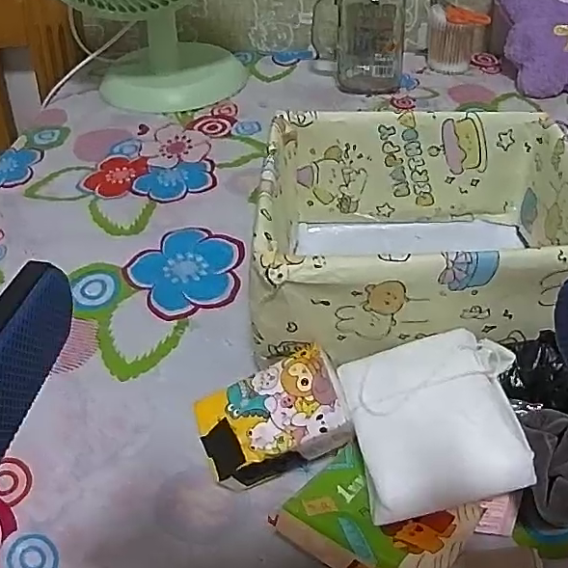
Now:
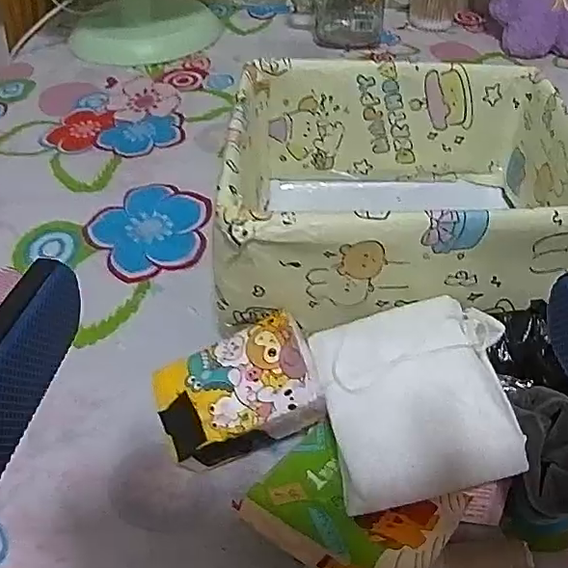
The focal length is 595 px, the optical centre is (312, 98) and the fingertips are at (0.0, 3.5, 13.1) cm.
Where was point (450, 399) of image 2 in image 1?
[465, 421]
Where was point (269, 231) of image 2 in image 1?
[301, 274]
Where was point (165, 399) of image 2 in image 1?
[206, 426]
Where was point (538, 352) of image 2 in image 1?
[547, 377]
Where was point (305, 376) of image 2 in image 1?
[334, 402]
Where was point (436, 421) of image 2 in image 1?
[452, 441]
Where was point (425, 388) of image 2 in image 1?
[442, 411]
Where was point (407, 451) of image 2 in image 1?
[426, 468]
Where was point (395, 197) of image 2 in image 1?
[416, 237]
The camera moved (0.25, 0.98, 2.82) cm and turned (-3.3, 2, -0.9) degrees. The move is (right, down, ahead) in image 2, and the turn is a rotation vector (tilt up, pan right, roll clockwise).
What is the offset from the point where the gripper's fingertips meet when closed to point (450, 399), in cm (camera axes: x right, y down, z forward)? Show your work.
Match in image 1: (465, 421)
Lens distortion: too large to triangulate
Estimated depth ≈ 20.3 cm
Right of the camera ≈ 5.3 cm
Down from the camera ≈ 11.5 cm
Offset = (right, down, depth) − fingertips = (5.3, 11.5, 20.3) − (0.0, 3.5, 13.1) = (5.3, 8.0, 7.2) cm
Is that point where the fingertips would close? no
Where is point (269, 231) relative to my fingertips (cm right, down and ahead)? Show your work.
Match in image 1: (301, 274)
Lens distortion: small
With the camera's turn undone = (301, 274) rotated by (3.3, -2, 0.9) degrees = (278, 237)
Disparity in x = 278 − 269 = 9 px, too small to triangulate
Estimated depth ≈ 23.6 cm
Right of the camera = (x − centre x) × depth ÷ focal length = (269 − 312) × 23.6 ÷ 595 = -1.7 cm
Down from the camera = (y − centre y) × depth ÷ focal length = (231 − 98) × 23.6 ÷ 595 = 5.3 cm
Offset = (right, down, depth) − fingertips = (-1.7, 5.3, 23.6) − (0.0, 3.5, 13.1) = (-1.7, 1.8, 10.5) cm
Is that point where the fingertips would close? no
